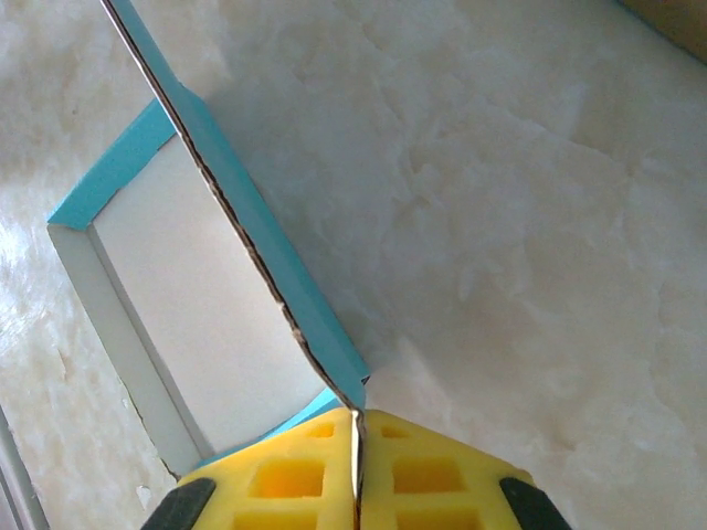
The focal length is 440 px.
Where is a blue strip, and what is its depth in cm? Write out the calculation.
Pixel: (150, 131)
Opposite edges: (100, 159), (127, 183)
Apparent span = √((127 - 100)² + (183 - 159)²) = 36 px
Real span ≈ 2.3 cm
Depth = focal length · real span / apparent span = 440 · 2.3 / 36 = 28.1 cm
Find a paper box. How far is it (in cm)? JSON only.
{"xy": [227, 345], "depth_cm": 26.8}
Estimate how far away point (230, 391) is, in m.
0.268
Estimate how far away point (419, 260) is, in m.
0.226
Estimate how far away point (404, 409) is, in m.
0.230
